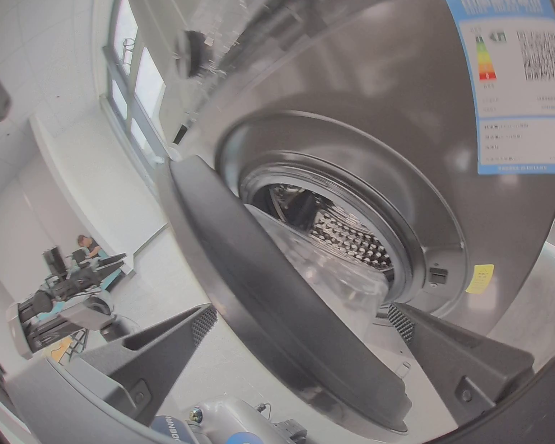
Could you check if the spot at pixel (311, 85) is closer to the camera than 46 mm?
(a) Yes (b) No
b
Check whether the distance from the camera to the spot at pixel (404, 111) exceeds 56 mm.
(a) Yes (b) No
a
Work out how far the spot at pixel (243, 97) is from the camera's viewpoint.
(a) 161 mm (b) 77 mm
a
How far does the camera sit from the spot at pixel (416, 163)?
(a) 103 mm (b) 32 mm (c) 57 mm (d) 187 mm
a
